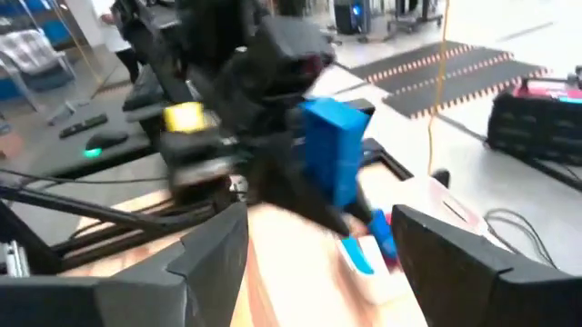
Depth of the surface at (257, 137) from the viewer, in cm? Close to 21.8 cm.
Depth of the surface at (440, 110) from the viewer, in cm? Close to 260.5 cm.
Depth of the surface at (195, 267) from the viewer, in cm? Close to 6.2 cm.
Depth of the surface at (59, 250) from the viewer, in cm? Close to 60.6 cm.
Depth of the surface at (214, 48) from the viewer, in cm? Close to 23.4 cm.
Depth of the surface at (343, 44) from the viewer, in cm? Close to 479.5 cm.
